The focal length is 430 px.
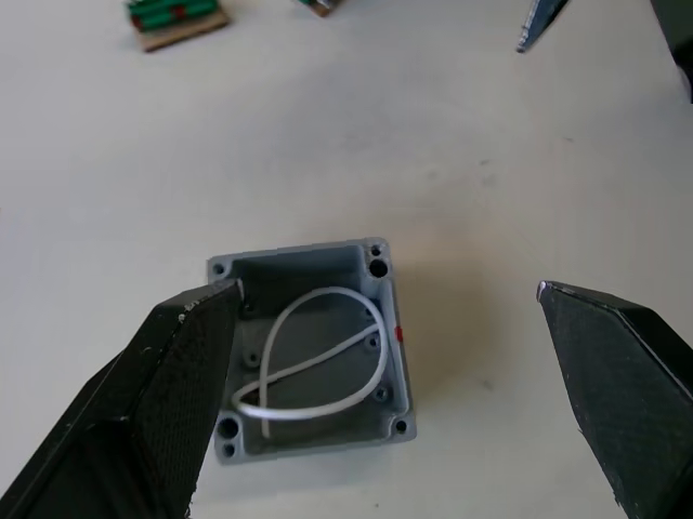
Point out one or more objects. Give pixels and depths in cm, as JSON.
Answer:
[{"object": "box", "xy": [315, 346], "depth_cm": 17.4}]

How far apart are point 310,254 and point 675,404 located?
122 millimetres

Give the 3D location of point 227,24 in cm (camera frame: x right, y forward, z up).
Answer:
(-7.0, 24.4, 13.5)

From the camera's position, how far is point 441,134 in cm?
23.0

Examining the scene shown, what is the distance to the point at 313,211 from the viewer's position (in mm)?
214

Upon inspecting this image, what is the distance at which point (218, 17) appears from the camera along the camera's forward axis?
24.2 centimetres

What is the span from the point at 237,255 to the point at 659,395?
132 millimetres

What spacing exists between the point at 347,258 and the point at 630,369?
0.111 meters

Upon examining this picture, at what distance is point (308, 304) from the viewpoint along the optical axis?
0.594ft

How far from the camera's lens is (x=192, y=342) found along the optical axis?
73mm

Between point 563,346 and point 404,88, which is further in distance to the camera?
point 404,88

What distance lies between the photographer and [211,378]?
0.268 feet

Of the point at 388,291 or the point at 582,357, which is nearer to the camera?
the point at 582,357

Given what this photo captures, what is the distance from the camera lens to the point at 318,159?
222mm

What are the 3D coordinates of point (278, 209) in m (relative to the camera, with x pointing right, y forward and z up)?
(-0.035, 0.213, 0.024)

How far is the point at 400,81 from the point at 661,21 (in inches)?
6.48

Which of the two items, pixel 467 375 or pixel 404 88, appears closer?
pixel 467 375

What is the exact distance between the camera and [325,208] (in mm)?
214
